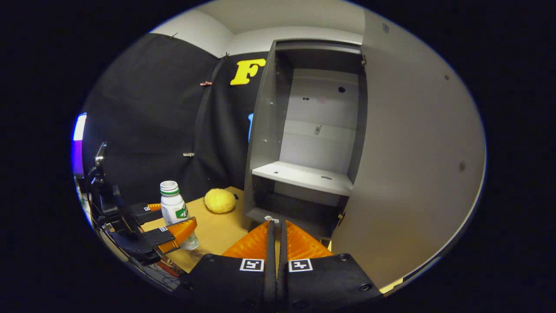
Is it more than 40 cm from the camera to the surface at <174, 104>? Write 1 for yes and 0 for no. 1
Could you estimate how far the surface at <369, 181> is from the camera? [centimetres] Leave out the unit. 23.7
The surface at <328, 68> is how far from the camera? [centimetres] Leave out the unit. 50.5
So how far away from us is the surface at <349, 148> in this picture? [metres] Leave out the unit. 0.534
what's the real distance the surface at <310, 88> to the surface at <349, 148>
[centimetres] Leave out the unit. 37.0
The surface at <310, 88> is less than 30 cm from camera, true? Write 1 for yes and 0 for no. 0
